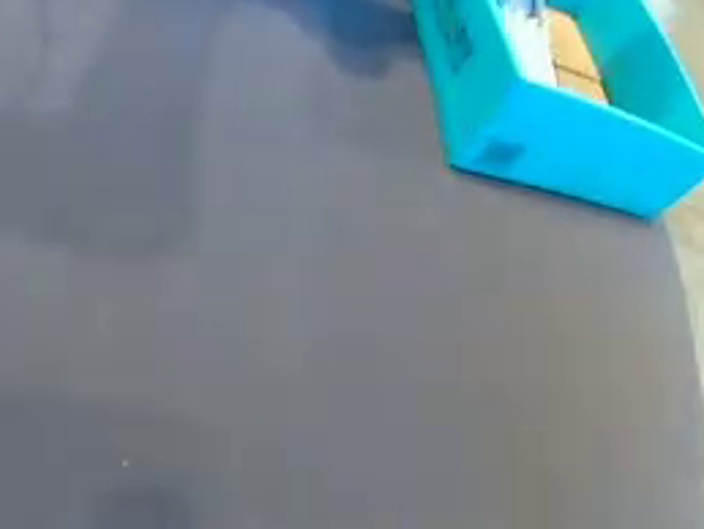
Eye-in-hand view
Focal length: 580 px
1. 38cm: is the spot at pixel (x=672, y=230) farther than that from the camera?
yes
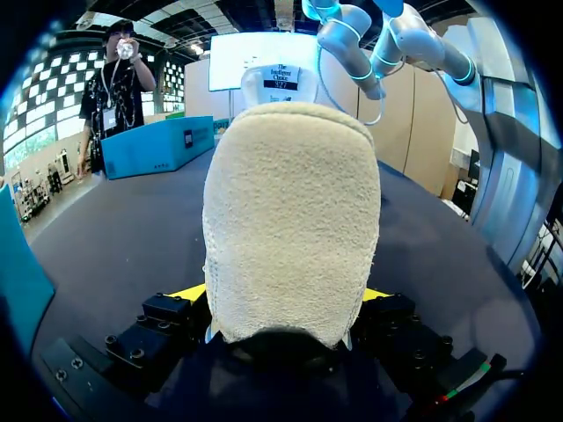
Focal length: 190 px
2. 8.9cm: is the spot at pixel (x=318, y=315) farther than that from the camera?
no
